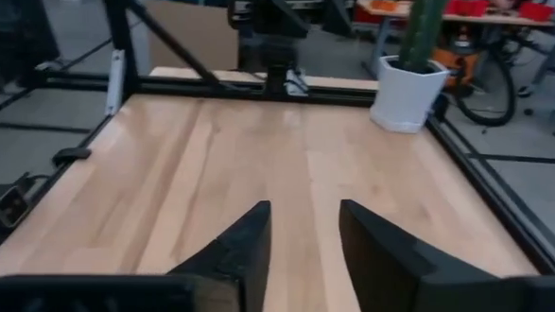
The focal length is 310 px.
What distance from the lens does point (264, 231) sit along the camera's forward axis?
8.1 centimetres

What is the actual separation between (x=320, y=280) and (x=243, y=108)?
460 millimetres

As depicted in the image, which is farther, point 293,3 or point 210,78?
point 210,78

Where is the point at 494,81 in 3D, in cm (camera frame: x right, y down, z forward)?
(238.4, -81.4, 334.9)

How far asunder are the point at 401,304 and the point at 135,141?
1.988 ft

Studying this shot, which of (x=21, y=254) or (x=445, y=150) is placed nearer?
(x=21, y=254)

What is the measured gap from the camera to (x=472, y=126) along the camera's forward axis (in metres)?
2.706

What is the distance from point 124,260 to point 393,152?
0.517 meters

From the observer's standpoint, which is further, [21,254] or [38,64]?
[38,64]

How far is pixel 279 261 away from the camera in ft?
1.305

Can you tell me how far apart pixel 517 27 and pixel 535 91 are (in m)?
0.714

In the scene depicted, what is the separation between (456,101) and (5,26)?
323.0 cm

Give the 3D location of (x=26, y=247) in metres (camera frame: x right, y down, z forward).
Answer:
(-0.322, 0.117, 0.381)

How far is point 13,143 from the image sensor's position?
174.1 centimetres

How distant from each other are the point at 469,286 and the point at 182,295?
0.041 m

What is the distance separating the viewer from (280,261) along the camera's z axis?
0.398 m

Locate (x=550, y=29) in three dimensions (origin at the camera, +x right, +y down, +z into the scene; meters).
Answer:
(2.705, -1.251, 3.041)

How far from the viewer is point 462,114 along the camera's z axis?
9.452 feet

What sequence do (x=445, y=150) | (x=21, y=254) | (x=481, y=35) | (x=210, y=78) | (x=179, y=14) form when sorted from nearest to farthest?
(x=21, y=254), (x=445, y=150), (x=210, y=78), (x=179, y=14), (x=481, y=35)

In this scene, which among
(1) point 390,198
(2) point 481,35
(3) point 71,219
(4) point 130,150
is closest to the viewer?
(3) point 71,219

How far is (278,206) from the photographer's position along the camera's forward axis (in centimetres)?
47.9

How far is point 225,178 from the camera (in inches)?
20.55

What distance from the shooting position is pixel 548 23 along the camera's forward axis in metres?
2.958
